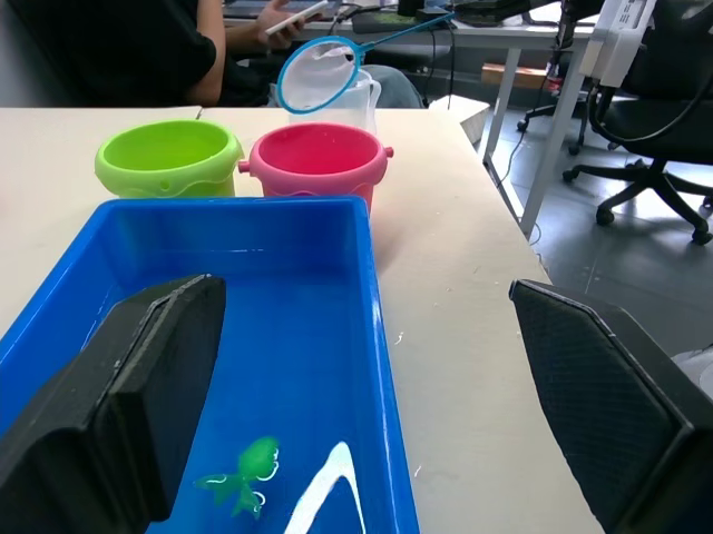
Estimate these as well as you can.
[request] Which has the larger distance to the camera, the point at (x=133, y=226) or the point at (x=343, y=156)?
[reply] the point at (x=343, y=156)
[request] With the point at (x=422, y=314) as zero, what's the depth of the point at (x=404, y=224)?
[reply] ~10.8 centimetres
[request] Depth of the point at (x=429, y=317) from the viewer?
[reply] ~34.0 centimetres
[request] What is the depth value of the point at (x=35, y=353)?
[reply] ~22.6 centimetres
[request] Roughly how far is the point at (x=422, y=314) from the point at (x=35, y=353) in the actual scene?
[reply] ~24.9 centimetres
[request] From this vantage point, how far off is the point at (x=230, y=68)?
[reply] ~104.2 centimetres
